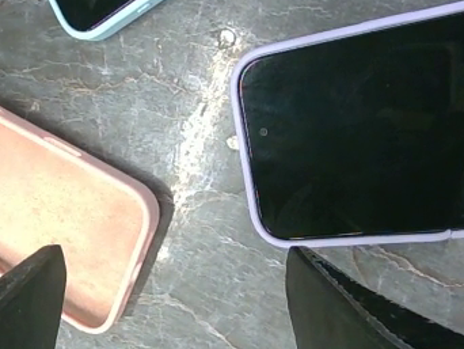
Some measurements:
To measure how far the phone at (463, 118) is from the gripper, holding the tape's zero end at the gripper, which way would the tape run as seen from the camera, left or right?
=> right
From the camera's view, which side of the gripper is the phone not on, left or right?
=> left
